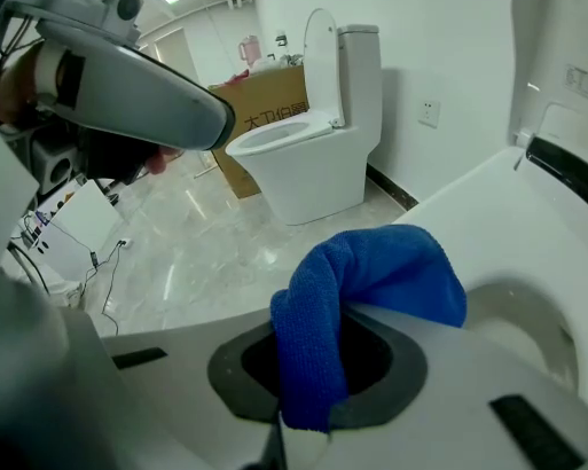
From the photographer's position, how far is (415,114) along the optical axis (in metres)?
0.42

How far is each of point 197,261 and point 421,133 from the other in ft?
3.74

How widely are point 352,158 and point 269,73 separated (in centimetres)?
63.5

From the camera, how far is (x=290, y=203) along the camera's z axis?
2.412 ft

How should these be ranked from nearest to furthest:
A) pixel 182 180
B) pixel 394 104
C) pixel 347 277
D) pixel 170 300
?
pixel 347 277 < pixel 394 104 < pixel 170 300 < pixel 182 180

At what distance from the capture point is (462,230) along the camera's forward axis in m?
0.12

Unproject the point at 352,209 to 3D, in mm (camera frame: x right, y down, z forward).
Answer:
(291, -127, 818)

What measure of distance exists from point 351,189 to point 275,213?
38.4 cm

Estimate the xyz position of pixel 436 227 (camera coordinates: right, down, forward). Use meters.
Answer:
(0.128, -0.004, 0.125)

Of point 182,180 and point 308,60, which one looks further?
point 182,180

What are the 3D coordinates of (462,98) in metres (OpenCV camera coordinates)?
(0.438, -0.358, 0.236)

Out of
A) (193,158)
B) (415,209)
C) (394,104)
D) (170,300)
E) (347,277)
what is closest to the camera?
(347,277)

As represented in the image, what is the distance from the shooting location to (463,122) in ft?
0.89

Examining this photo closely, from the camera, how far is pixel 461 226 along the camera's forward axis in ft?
0.38

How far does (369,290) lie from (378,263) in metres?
0.02

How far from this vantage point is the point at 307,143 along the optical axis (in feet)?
1.72

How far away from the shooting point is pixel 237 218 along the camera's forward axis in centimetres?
100.2

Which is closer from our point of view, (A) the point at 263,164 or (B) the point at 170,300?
(A) the point at 263,164

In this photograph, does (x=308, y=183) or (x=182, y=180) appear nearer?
(x=308, y=183)

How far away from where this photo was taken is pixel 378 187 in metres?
0.87

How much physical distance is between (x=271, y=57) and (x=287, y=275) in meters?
1.13

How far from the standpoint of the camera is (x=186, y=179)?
1.73 m

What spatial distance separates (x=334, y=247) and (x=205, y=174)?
1.91 m
